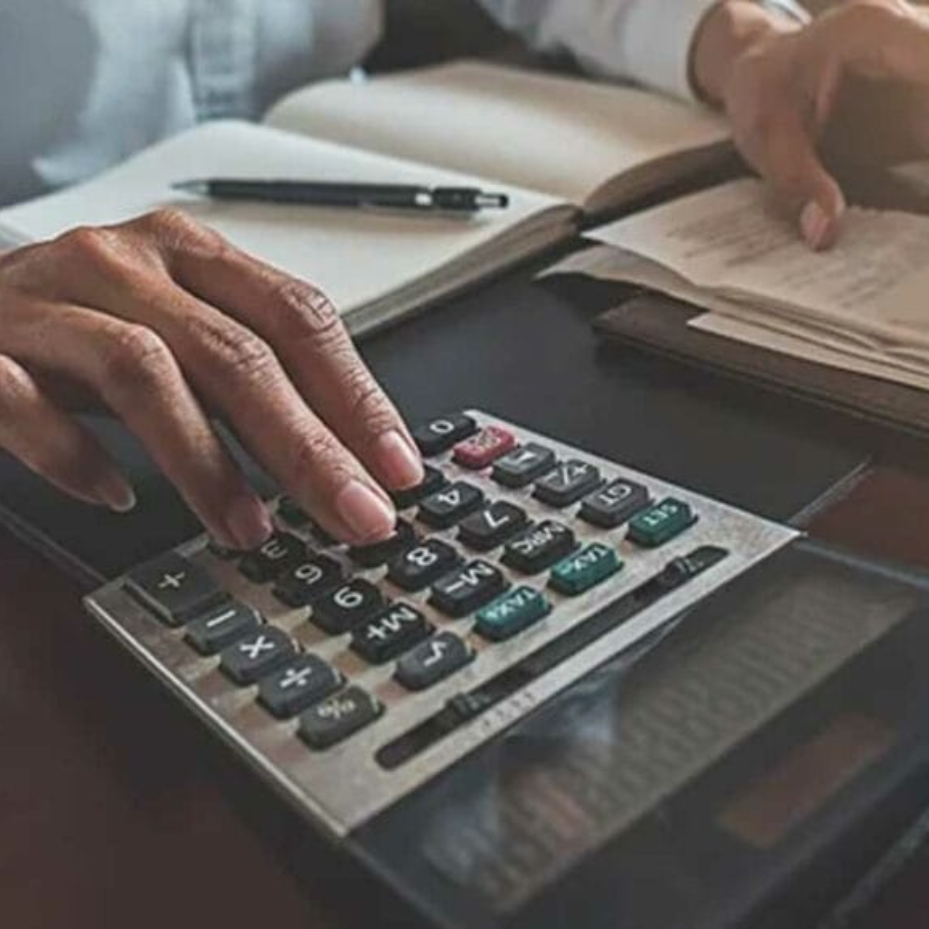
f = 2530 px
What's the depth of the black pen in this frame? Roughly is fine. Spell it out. eighty-seven centimetres
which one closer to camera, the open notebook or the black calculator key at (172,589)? the black calculator key
